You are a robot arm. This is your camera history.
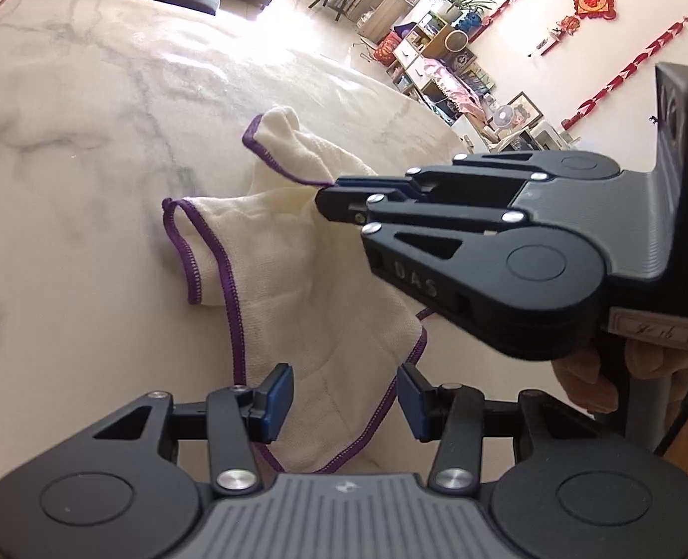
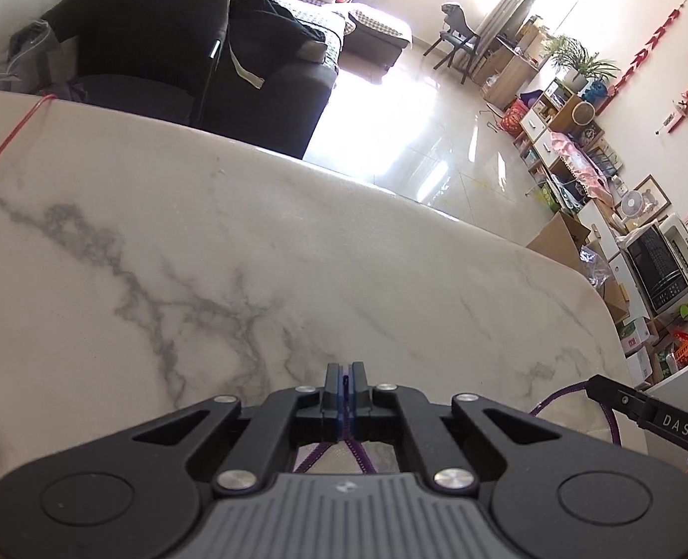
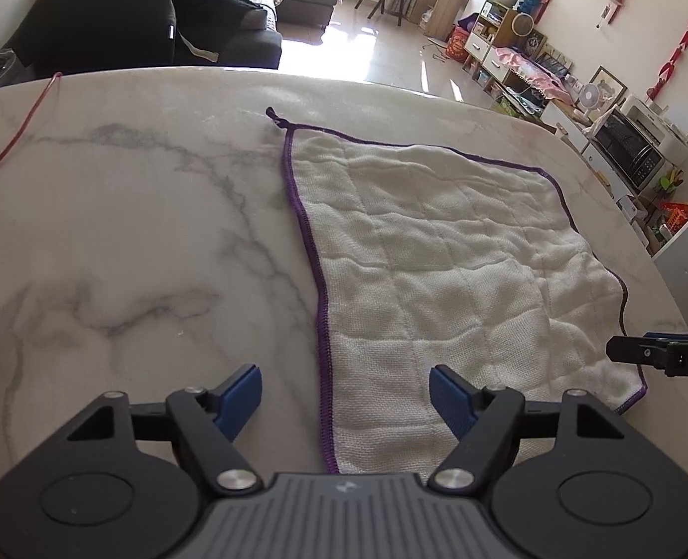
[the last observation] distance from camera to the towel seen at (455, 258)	24.0 cm
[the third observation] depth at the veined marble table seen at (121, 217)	19.4 cm
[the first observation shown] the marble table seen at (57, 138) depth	16.4 cm
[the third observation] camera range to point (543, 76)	211.8 cm
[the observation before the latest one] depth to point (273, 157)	30.3 cm
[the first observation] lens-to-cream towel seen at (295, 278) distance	19.2 cm
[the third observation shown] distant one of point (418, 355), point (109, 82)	Point (109, 82)
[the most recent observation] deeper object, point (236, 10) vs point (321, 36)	Point (321, 36)
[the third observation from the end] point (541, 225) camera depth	11.1 cm
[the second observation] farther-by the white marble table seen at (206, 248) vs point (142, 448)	16.3 cm
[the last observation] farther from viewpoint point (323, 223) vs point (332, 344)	Point (323, 223)
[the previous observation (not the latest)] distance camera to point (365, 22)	235.3 cm
